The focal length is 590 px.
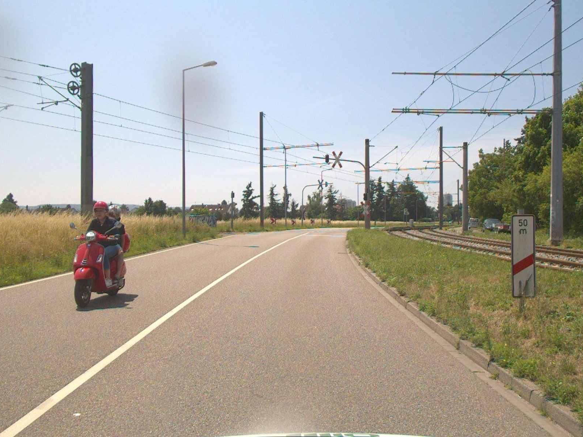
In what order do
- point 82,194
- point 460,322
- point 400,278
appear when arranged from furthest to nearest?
1. point 82,194
2. point 400,278
3. point 460,322

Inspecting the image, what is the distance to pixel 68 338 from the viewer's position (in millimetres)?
7217

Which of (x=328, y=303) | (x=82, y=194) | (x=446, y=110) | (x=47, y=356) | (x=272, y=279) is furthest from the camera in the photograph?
(x=446, y=110)

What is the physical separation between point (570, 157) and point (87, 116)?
32570 millimetres

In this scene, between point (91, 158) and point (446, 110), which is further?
point (446, 110)

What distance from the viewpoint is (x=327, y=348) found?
22.3ft

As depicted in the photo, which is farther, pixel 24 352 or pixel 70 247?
pixel 70 247

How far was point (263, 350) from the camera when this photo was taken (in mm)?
6610

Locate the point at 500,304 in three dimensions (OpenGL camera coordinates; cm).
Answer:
(281, -111, -787)

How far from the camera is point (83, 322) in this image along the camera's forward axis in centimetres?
819

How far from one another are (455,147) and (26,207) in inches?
1457

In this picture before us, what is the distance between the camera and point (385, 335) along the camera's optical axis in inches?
297

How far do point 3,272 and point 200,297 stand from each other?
598 centimetres

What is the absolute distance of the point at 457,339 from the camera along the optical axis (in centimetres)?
706

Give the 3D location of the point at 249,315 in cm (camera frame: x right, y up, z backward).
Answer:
(-63, -138, -884)

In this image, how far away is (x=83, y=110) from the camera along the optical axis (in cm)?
2512

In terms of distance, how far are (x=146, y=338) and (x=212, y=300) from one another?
9.99ft

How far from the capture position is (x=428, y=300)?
9.05 m

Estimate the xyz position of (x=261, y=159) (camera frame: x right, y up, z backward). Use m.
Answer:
(-2.90, 5.36, -56.15)

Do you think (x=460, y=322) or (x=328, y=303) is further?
(x=328, y=303)

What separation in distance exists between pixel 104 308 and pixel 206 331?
2.53 metres

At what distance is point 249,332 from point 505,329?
313cm

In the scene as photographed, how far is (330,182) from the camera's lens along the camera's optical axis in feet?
246
